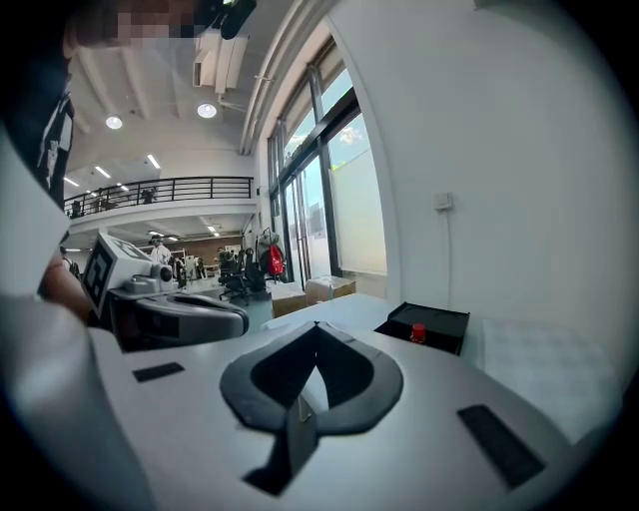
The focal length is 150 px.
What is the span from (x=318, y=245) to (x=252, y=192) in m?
3.72

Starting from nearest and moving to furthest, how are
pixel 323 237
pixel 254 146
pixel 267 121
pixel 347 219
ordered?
pixel 347 219
pixel 323 237
pixel 267 121
pixel 254 146

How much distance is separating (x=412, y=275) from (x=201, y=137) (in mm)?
6759

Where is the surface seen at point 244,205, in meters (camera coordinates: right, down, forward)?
(-2.441, -1.472, 4.460)

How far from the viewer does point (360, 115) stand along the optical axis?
1306 millimetres

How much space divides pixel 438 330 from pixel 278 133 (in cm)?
489.5

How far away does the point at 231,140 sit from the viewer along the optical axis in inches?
162.41

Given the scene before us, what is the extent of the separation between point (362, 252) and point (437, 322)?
125.5 cm

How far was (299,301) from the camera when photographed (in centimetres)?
120.8

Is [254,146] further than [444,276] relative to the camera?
Yes

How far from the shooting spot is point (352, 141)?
4.859 feet

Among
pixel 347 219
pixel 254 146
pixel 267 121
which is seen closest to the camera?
pixel 347 219

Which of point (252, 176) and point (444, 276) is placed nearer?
point (444, 276)

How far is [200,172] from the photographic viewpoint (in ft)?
12.47

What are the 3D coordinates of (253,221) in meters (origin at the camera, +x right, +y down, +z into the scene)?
(-2.200, -0.978, 4.689)

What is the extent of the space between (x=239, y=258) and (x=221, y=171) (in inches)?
126.01

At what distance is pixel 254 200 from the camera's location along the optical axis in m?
4.61

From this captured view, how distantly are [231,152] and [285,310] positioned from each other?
5.66 meters

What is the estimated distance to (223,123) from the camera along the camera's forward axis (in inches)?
150.97

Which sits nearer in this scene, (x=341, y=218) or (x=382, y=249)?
(x=382, y=249)

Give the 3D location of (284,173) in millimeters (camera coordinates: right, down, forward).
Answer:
(-751, -1633, 2924)

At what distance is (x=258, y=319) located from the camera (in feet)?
7.33

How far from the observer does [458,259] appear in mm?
576
